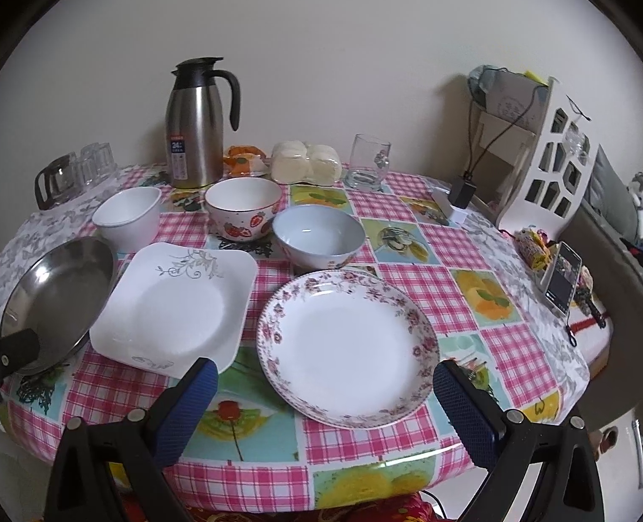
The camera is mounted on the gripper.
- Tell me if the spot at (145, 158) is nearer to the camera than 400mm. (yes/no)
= No.
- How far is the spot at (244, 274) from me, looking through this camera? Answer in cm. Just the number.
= 28
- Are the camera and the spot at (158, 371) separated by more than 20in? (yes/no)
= No.
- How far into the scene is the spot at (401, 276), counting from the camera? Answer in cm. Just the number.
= 35
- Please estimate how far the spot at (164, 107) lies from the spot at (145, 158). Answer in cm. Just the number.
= 16
